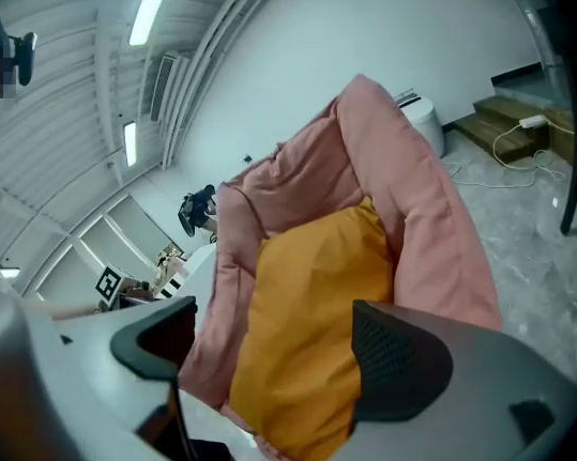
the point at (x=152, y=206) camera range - 3.247 metres
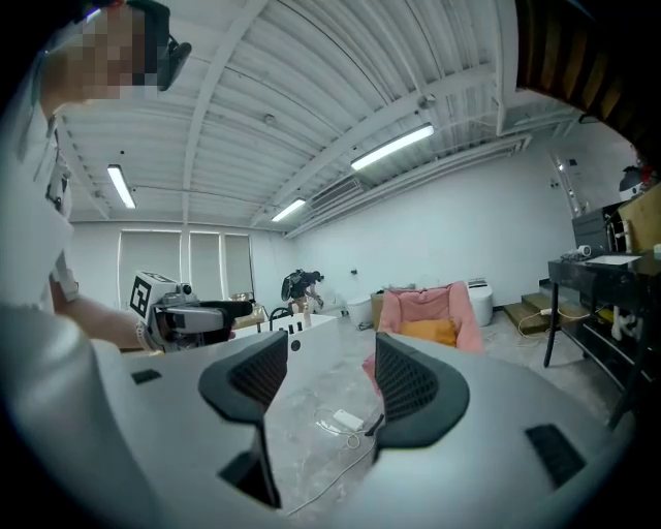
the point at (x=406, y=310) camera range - 1.105 metres
